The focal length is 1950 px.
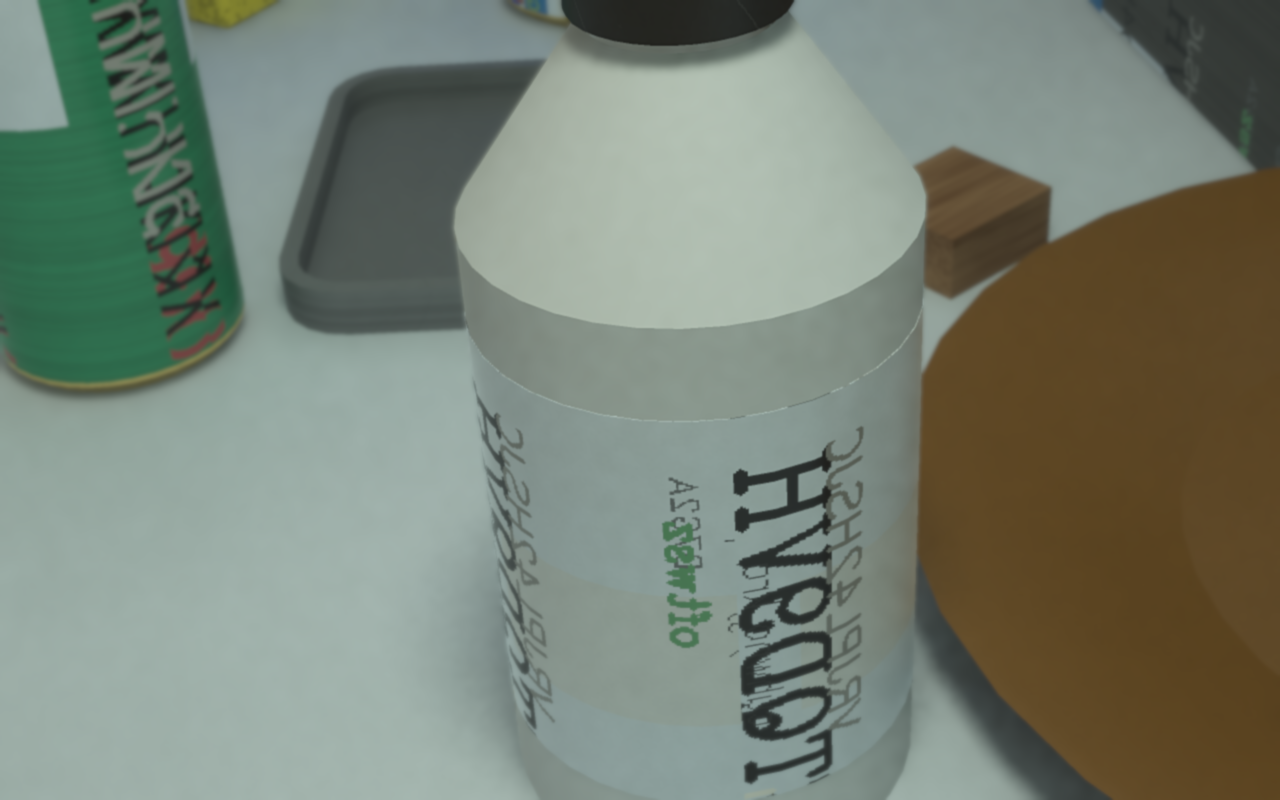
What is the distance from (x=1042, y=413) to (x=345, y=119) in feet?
0.703

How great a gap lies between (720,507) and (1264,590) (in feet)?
0.412

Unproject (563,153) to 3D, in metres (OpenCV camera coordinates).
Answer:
(-0.010, -0.031, 0.243)

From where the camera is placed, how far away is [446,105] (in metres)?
0.508

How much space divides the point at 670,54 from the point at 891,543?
0.259 ft

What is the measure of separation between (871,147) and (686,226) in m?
0.030

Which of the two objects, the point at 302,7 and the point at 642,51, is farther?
the point at 302,7

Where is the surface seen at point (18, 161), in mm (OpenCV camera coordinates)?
(-120, -46, 376)

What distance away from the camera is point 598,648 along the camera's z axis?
0.272 metres

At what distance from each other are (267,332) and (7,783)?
5.35 inches

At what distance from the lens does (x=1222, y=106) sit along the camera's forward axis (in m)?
0.472

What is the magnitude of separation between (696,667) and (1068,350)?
142 millimetres

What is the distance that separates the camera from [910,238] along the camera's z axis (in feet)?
0.824

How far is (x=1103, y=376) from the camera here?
1.231 feet

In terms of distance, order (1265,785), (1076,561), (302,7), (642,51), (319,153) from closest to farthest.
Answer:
(642,51) → (1265,785) → (1076,561) → (319,153) → (302,7)

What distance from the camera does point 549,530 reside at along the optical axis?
0.265 m

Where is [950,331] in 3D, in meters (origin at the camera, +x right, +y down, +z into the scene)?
(0.060, -0.013, 0.379)

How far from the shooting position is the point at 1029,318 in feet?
1.263

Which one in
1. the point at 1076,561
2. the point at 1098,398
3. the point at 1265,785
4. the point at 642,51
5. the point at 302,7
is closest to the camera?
the point at 642,51

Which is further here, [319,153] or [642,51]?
[319,153]

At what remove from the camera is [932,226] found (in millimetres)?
418

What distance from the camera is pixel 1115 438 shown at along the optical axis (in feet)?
1.188
